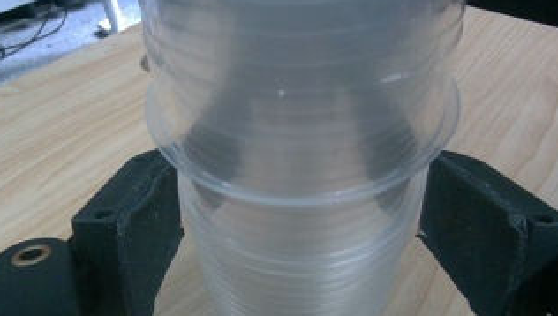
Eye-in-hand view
nearest pick (point (80, 177), the lowest cup at (294, 295)): lowest cup at (294, 295)
estimated 3D distance, point (80, 177) to the lowest cup at (294, 295) (inches): 7.6
point (288, 180) depth estimate (inches): 3.1
point (122, 249) distance from viewpoint (inches): 2.7
further back: point (50, 156) or point (0, 6): point (0, 6)
